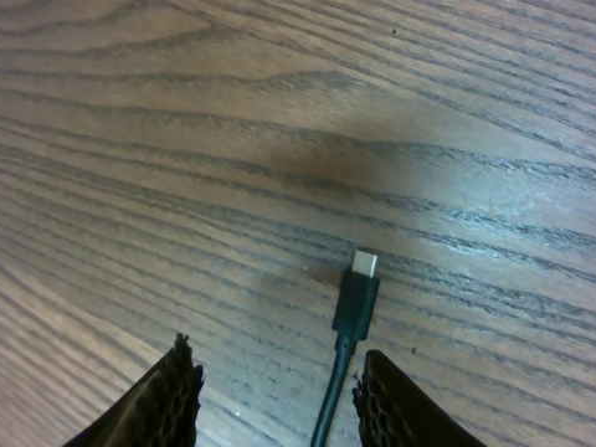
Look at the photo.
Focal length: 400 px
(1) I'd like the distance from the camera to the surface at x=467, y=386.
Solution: Estimated at 126 millimeters.
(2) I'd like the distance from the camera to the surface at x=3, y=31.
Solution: Estimated at 164 millimeters.
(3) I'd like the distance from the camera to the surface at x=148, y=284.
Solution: Estimated at 150 millimeters.
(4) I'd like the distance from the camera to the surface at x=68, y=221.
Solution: Estimated at 158 millimeters.
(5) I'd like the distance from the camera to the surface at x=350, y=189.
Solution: Estimated at 133 millimeters.
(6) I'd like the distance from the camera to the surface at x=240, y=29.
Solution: Estimated at 141 millimeters.
